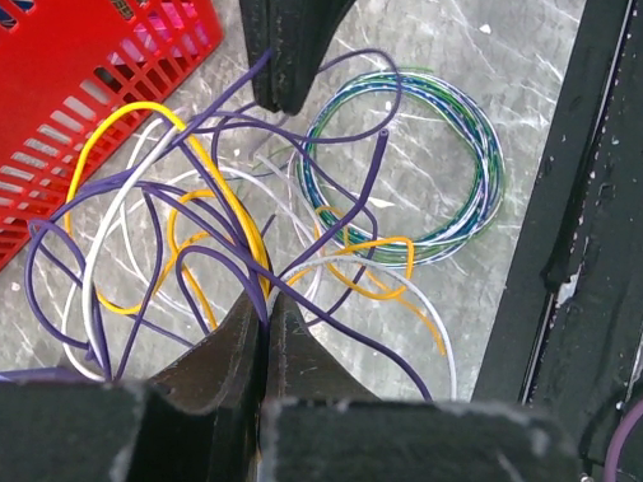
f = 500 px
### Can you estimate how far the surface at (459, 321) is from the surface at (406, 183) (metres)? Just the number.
0.122

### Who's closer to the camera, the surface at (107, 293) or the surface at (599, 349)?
surface at (599, 349)

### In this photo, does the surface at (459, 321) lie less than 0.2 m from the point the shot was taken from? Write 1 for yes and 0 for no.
0

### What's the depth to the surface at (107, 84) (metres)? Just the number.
0.397

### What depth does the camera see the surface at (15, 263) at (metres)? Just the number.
0.477

